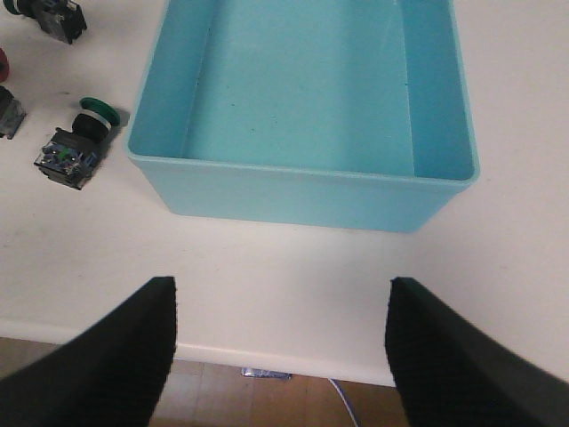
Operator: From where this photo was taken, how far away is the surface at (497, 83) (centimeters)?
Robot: around 46.3 cm
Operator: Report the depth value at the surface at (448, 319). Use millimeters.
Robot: around 91 mm
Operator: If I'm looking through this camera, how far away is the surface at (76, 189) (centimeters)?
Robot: around 38.8 cm
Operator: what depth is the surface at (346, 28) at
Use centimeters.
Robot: around 48.3 cm
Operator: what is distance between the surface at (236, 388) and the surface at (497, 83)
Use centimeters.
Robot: around 84.8 cm
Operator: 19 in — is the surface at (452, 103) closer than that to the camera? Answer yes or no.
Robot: yes
